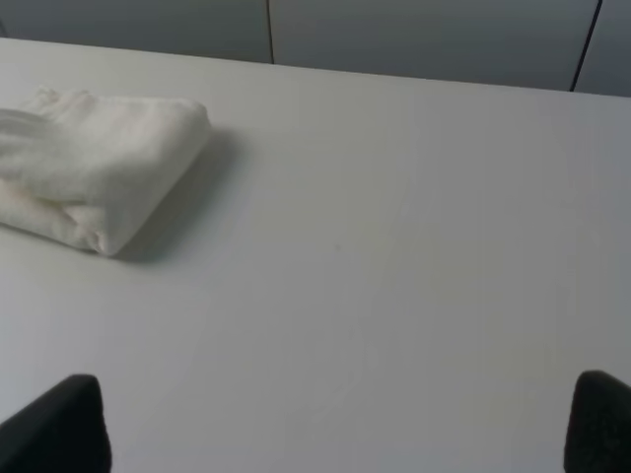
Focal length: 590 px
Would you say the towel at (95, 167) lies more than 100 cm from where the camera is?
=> no
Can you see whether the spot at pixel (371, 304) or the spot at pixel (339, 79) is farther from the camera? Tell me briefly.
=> The more distant is the spot at pixel (339, 79).
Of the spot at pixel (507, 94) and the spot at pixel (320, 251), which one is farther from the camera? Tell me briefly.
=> Looks like the spot at pixel (507, 94).
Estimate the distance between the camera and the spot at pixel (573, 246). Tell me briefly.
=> 48.2 cm, roughly.
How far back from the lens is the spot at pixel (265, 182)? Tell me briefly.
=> Roughly 54.3 cm.
